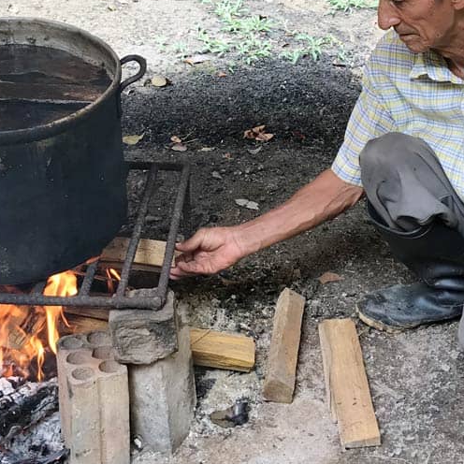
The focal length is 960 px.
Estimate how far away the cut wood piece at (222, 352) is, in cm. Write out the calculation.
Endpoints: (190, 346), (255, 354)
Physical size ~ 21.5 cm
Apparent size = sqrt((255 - 190)**2 + (354 - 346)**2) = 65 px
Distance from the camera = focal length * physical size / apparent size = 960 * 21.5 / 65 = 317.5 cm
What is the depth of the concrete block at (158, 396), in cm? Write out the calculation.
Endpoints: (179, 329), (183, 440)
Physical size ~ 32.9 cm
Apparent size = sqrt((183 - 179)**2 + (440 - 329)**2) = 111 px
Distance from the camera = focal length * physical size / apparent size = 960 * 32.9 / 111 = 284.5 cm
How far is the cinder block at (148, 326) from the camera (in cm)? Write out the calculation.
Endpoints: (112, 343), (180, 321)
Physical size ~ 19.9 cm
Apparent size = sqrt((180 - 112)**2 + (343 - 321)**2) = 71 px
Distance from the camera = focal length * physical size / apparent size = 960 * 19.9 / 71 = 269.1 cm
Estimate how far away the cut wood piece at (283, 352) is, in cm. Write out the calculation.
Endpoints: (290, 289), (277, 402)
Physical size ~ 38.0 cm
Apparent size = sqrt((290 - 277)**2 + (402 - 289)**2) = 114 px
Distance from the camera = focal length * physical size / apparent size = 960 * 38.0 / 114 = 320.0 cm
